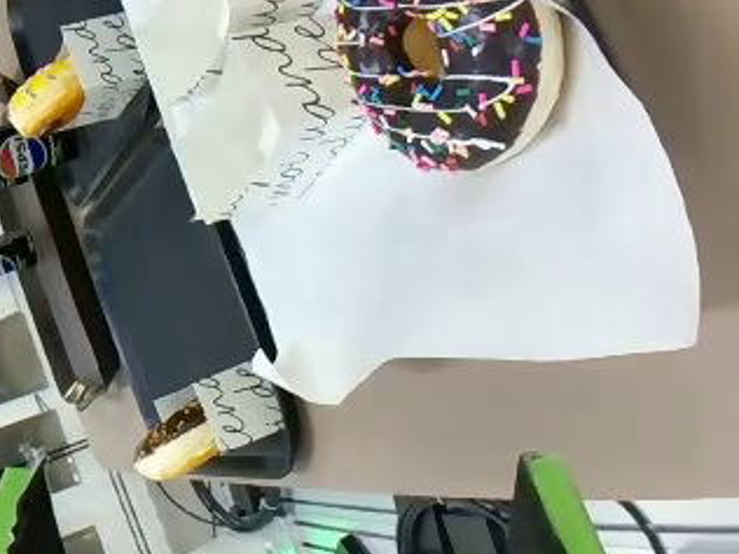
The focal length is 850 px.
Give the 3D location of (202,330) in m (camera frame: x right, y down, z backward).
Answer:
(-0.133, 0.043, -0.665)

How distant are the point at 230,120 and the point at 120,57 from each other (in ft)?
0.79

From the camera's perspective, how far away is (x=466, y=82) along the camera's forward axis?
0.28 m

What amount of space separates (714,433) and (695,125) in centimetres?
11.0

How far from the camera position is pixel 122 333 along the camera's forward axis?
84.3 cm

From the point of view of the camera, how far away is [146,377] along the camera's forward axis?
0.83 metres

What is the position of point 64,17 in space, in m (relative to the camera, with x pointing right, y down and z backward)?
(-0.278, -0.240, -0.719)

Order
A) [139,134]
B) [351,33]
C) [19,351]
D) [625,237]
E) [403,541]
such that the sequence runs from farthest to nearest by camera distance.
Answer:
[19,351], [403,541], [139,134], [351,33], [625,237]

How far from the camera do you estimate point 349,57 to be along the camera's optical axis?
30.6 centimetres

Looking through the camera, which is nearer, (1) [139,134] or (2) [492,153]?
(2) [492,153]

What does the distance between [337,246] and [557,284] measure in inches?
6.29

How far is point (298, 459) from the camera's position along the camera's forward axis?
1.904 ft

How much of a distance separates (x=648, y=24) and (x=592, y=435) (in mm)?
168

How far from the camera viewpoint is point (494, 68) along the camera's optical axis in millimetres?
267

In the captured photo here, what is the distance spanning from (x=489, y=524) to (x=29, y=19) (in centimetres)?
67.5

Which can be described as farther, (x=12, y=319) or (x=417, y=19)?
(x=12, y=319)

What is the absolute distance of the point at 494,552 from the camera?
2.208 ft

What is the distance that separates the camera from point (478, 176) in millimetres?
320

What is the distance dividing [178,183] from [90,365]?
0.48m

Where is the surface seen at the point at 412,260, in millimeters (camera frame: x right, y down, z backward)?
(18, -7, -354)

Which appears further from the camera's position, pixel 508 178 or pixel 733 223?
pixel 508 178

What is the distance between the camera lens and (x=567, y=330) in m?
0.27

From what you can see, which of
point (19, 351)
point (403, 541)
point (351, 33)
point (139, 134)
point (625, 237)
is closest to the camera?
point (625, 237)
